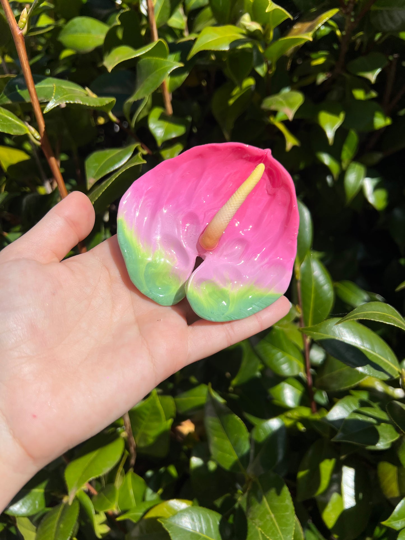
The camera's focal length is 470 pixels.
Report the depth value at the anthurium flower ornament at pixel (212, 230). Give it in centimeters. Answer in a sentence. In this image, the depth of the anthurium flower ornament at pixel (212, 230) is roughly 27.0 cm.
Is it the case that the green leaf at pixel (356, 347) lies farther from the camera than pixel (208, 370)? No.
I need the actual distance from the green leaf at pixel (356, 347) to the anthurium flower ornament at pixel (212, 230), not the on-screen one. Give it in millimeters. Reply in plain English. Straight-line distance, the green leaf at pixel (356, 347) to the anthurium flower ornament at pixel (212, 230): 103 mm.
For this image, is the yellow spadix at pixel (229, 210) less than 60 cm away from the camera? Yes.
